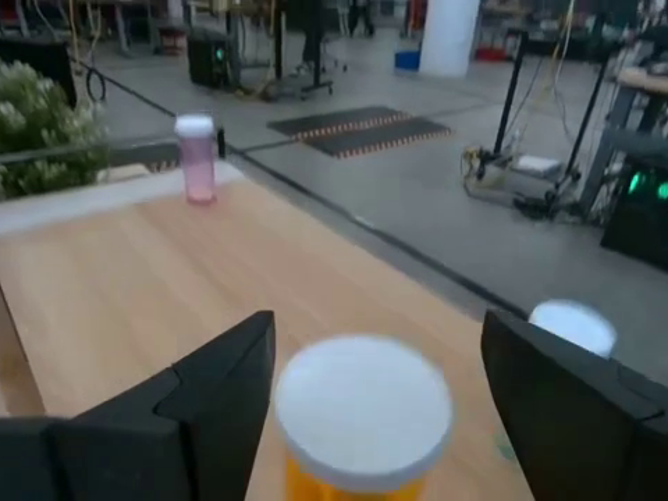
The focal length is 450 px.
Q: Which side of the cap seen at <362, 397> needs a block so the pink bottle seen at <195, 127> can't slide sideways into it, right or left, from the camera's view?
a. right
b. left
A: b. left
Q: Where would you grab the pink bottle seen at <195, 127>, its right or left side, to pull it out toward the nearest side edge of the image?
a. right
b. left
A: b. left
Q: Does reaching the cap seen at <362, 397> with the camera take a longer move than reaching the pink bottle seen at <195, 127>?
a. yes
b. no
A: b. no
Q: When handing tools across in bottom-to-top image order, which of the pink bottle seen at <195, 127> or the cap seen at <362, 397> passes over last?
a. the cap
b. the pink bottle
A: b. the pink bottle
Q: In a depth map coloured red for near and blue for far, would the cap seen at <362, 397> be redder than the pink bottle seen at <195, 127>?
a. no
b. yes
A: b. yes
